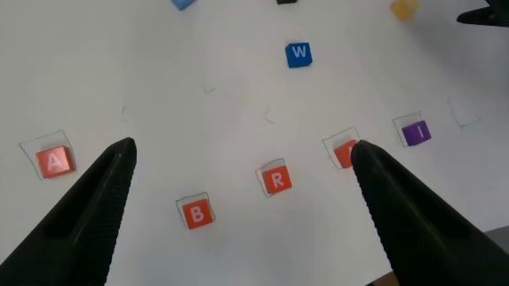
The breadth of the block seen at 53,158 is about 32 millimeters.
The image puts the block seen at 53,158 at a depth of 315 millimeters.
